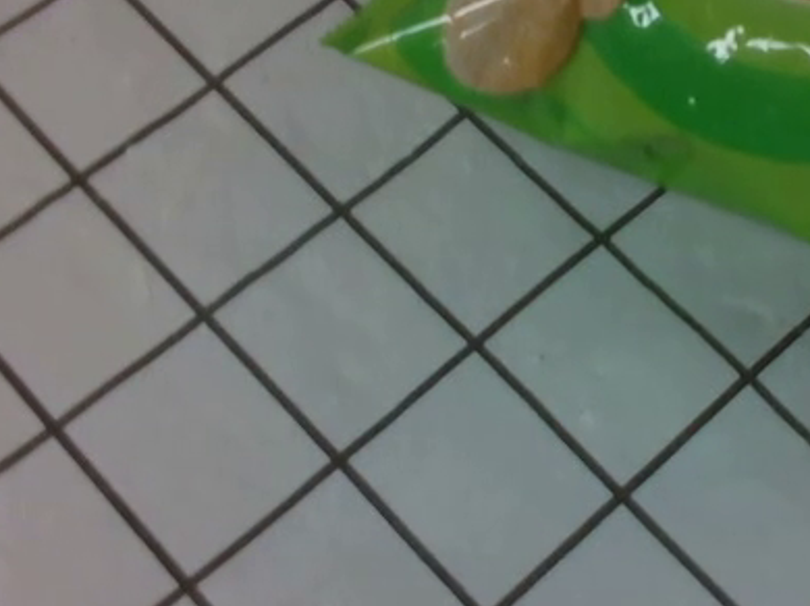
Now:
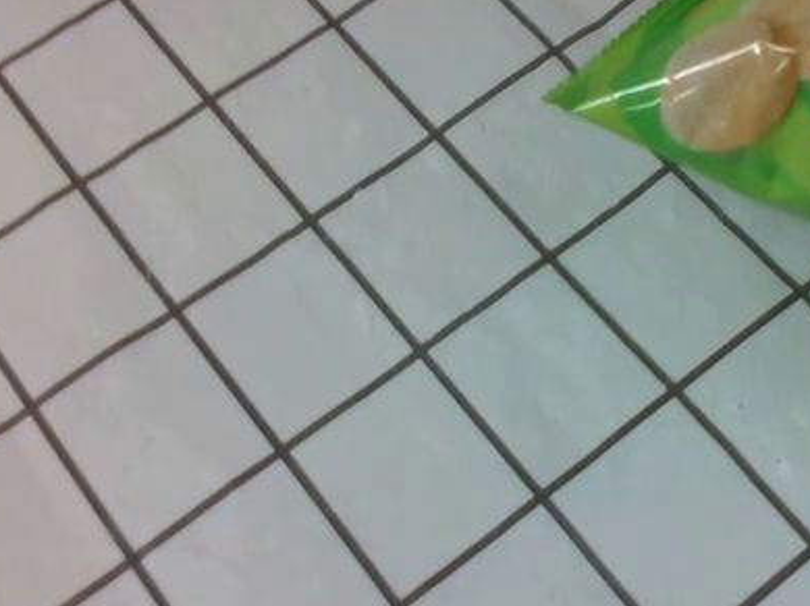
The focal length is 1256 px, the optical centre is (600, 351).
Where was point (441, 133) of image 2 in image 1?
[220, 82]
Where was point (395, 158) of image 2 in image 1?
[170, 110]
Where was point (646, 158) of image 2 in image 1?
[441, 105]
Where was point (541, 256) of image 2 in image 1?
[332, 210]
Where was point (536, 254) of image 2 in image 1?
[328, 208]
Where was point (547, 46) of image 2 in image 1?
out of view
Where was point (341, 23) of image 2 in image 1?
out of view
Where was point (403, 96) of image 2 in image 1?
[179, 44]
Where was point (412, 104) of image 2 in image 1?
[188, 52]
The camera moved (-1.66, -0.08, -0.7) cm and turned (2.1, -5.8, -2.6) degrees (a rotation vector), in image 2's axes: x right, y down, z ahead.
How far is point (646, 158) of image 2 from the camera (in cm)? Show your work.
Match in image 1: (441, 105)
Lens distortion: small
With the camera's turn undone = (441, 105) rotated by (-2.1, 5.8, 2.6) degrees = (580, 150)
Disparity in x = 580 − 646 = -66 px
Pixels from centre = 580 − 600 = -20 px
Depth = (focal length × move right − pixels from centre × move ahead) ÷ disparity = (1256 × (-1.66) − (-20) × (-0.7)) ÷ (-66) = (-2084.96 − 14) ÷ (-66) = -2098.96 ÷ (-66) = 31.8 cm
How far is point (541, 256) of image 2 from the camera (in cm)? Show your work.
Match in image 1: (332, 210)
Lens distortion: small
With the camera's turn undone = (332, 210) rotated by (-2.1, 5.8, 2.6) degrees = (469, 249)
Disparity in x = 469 − 541 = -72 px
Pixels from centre = 469 − 600 = -131 px
Depth = (focal length × move right − pixels from centre × move ahead) ÷ disparity = (1256 × (-1.66) − (-131) × (-0.7)) ÷ (-72) = (-2084.96 − 91.7) ÷ (-72) = -2176.66 ÷ (-72) = 30.2 cm
